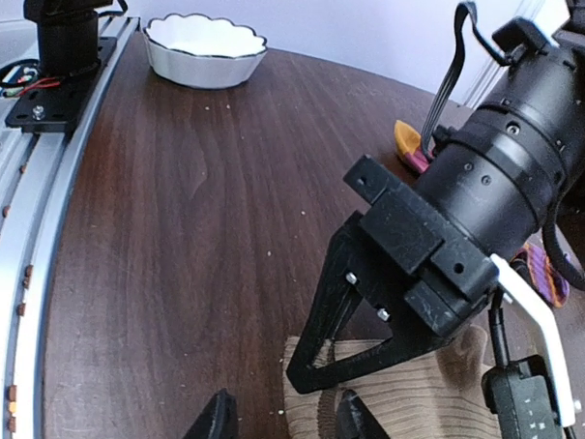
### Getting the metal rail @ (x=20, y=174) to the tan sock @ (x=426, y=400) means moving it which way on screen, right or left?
right

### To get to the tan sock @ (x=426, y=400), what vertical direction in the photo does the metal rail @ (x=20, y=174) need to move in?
down

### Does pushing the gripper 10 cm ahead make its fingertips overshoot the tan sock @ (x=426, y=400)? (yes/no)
yes

